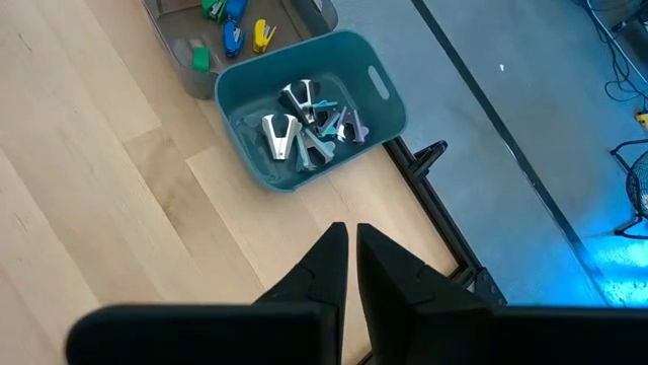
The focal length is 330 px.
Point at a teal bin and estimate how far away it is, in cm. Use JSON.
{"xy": [334, 60], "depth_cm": 43.0}
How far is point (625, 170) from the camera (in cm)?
202.9
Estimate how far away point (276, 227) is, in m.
0.398
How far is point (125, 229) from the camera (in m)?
0.344
